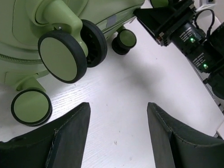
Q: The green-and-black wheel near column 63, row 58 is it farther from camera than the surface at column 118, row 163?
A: no
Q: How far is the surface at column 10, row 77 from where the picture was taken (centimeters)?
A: 25.2 centimeters
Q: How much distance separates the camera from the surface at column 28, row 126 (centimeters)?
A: 29.7 centimeters
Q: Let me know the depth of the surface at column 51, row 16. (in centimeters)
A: 15.1 centimeters
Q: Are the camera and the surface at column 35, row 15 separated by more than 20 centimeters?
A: no
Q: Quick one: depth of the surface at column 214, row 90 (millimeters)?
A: 369 millimeters
